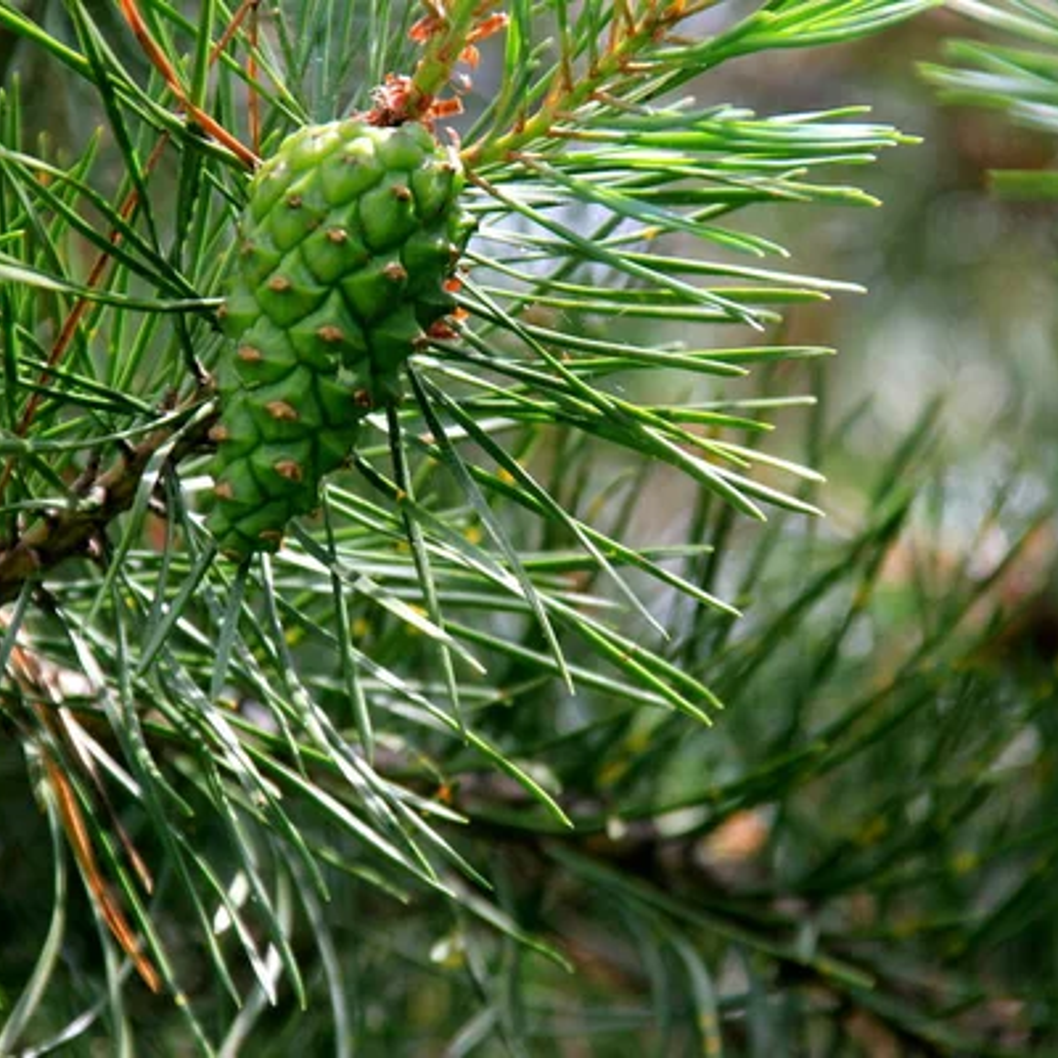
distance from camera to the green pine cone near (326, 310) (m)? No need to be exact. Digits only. 0.25
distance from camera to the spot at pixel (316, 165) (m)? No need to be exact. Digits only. 0.25
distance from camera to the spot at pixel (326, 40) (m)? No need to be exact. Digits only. 0.28
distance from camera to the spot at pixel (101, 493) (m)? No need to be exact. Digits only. 0.28
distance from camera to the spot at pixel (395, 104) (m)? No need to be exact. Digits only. 0.26
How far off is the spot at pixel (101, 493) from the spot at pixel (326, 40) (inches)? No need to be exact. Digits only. 2
